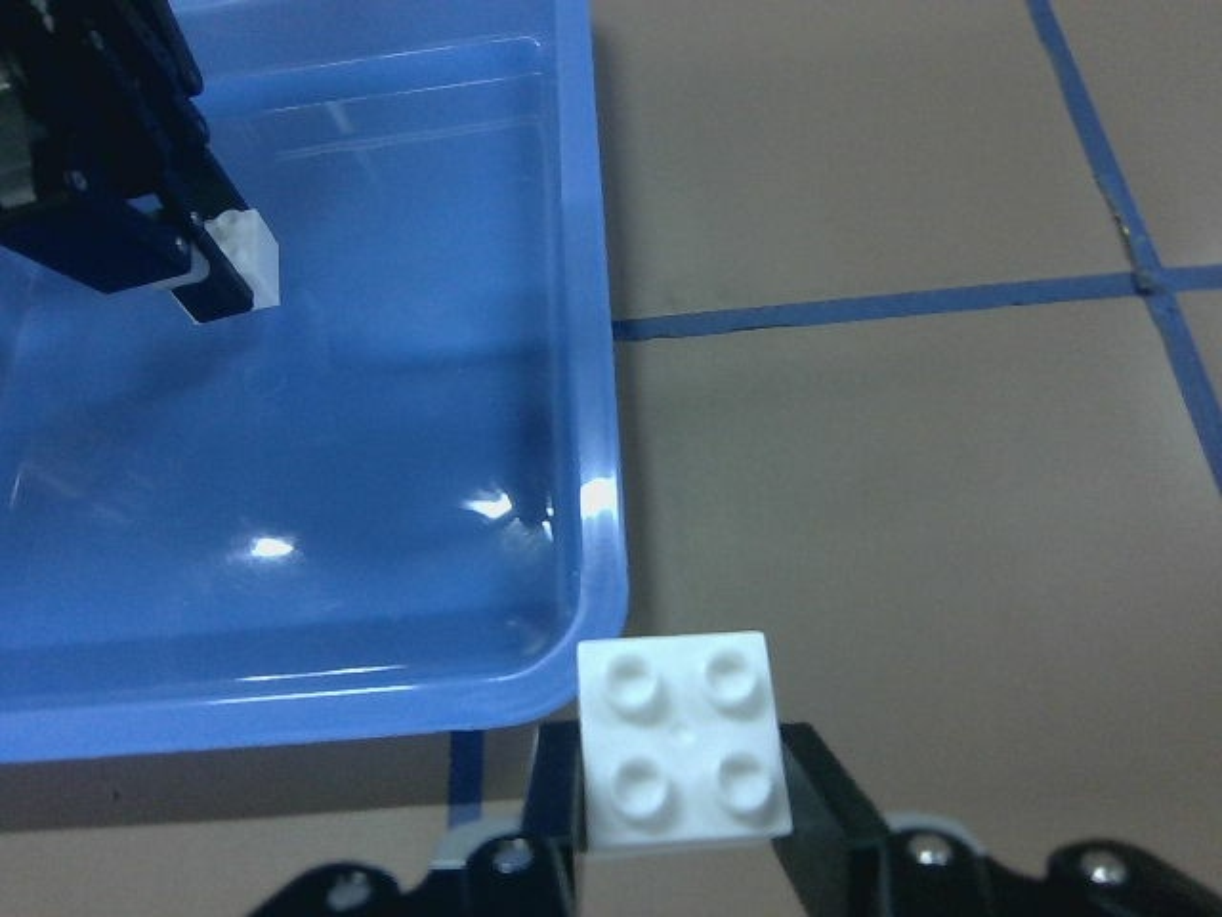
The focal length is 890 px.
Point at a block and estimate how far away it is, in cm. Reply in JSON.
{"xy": [680, 740], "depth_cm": 14.5}
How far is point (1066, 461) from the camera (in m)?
0.282
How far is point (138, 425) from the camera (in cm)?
32.9
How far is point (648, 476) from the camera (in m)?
0.297
